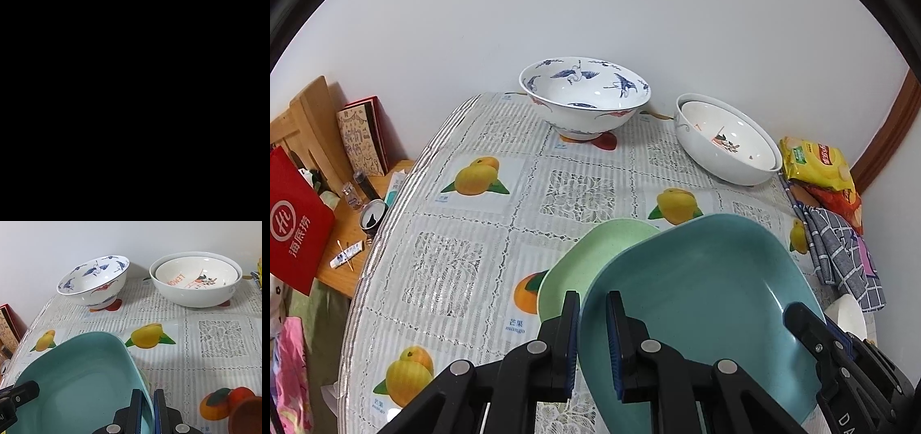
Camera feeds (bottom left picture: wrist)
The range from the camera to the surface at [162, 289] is 32.6 centimetres.
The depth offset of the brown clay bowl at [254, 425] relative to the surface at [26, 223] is -26.6 centimetres.
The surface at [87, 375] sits 15.7 centimetres from the camera.
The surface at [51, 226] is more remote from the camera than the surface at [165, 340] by 12.8 centimetres.
